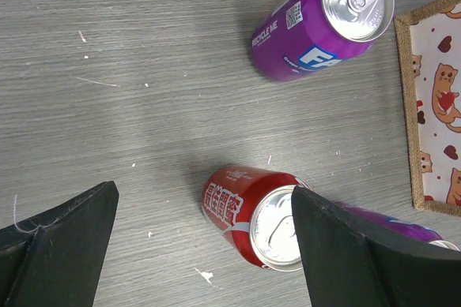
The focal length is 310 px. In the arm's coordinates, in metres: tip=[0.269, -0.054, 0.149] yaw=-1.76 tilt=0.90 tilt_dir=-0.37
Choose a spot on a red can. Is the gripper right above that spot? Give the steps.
Red can: pixel (243, 212)
Spot straight below the gripper: (170, 172)
Offset right in the image ≈ 0.033 m
Offset up in the image ≈ -0.018 m
Image right, in the arm's axes = (cos(yaw), sin(yaw)) = (cos(-1.76), sin(-1.76)) = (-0.188, -0.982)
Image up, in the arm's axes = (-sin(yaw), cos(yaw)) = (0.982, -0.188)
Move = offset right × image right + offset up × image up = 0.033 × (-0.188, -0.982) + (-0.018) × (0.982, -0.188) = (-0.024, -0.029) m
Target = tip + move = (0.269, -0.054) + (-0.024, -0.029) = (0.245, -0.083) m
Distance to move = √((-0.024)² + (-0.029)²) = 0.038 m
Lined up (within 0.02 m)? 0.038 ≥ 0.02, so no
